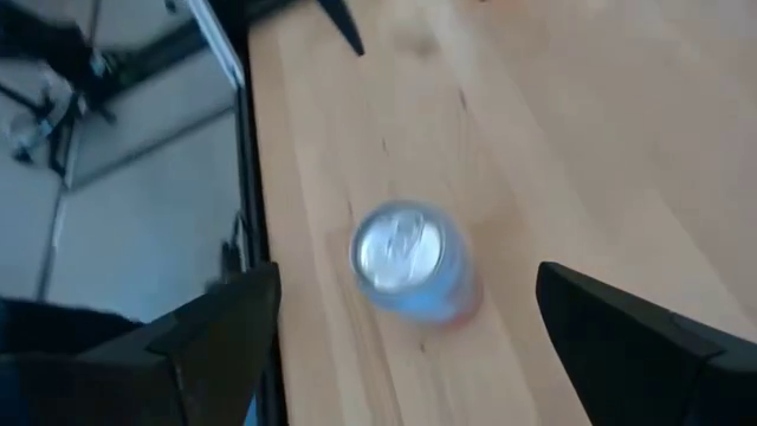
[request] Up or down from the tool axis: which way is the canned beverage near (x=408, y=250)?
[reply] down
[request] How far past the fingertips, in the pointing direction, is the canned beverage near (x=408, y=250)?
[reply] about 9.1 cm
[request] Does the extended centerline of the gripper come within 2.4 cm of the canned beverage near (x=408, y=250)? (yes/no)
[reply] no
